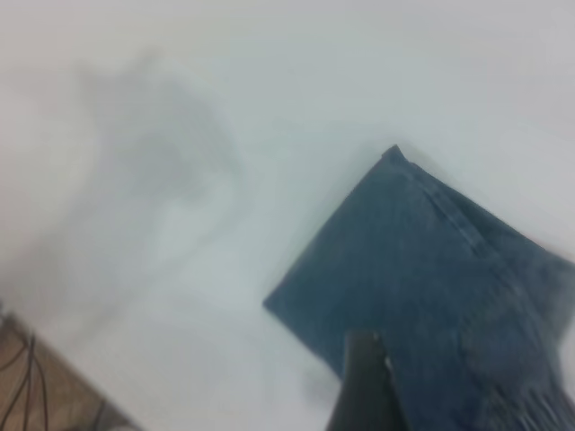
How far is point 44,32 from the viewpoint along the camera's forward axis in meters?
0.567

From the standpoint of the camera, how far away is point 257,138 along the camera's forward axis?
1.738 ft

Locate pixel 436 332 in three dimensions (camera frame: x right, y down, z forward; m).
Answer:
(0.136, 0.100, 0.488)

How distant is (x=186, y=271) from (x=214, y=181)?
9.1cm

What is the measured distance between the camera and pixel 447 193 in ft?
1.659

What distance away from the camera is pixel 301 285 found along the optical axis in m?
0.512

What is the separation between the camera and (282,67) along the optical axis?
0.535m

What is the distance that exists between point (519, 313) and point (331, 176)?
0.675 ft

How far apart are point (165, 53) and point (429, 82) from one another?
0.849 feet

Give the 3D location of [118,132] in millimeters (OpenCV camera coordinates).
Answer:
(-163, -87, 546)

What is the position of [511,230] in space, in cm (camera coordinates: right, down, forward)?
(20.6, 0.9, 49.5)

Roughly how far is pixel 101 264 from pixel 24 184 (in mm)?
116

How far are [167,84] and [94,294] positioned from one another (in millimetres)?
218

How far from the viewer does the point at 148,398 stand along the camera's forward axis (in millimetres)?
519

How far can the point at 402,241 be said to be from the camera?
1.642 feet

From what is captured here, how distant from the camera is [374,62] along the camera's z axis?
52.6 cm

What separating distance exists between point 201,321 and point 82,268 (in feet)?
0.428

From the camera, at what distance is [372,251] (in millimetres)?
504
